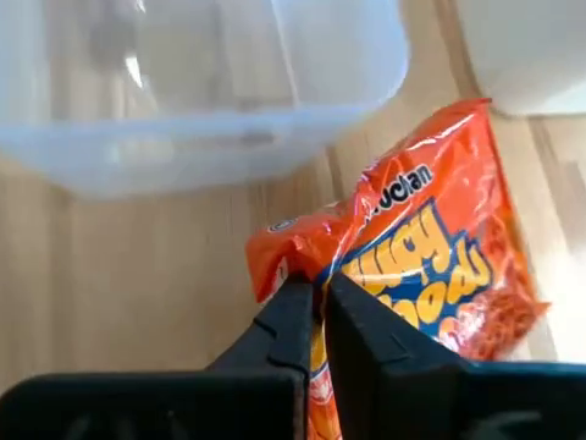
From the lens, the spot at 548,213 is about 23.1 cm away.
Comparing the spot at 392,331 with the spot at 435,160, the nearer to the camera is the spot at 392,331.
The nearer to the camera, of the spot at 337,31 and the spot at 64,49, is the spot at 64,49.
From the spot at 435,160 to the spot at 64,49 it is 17.3 cm.
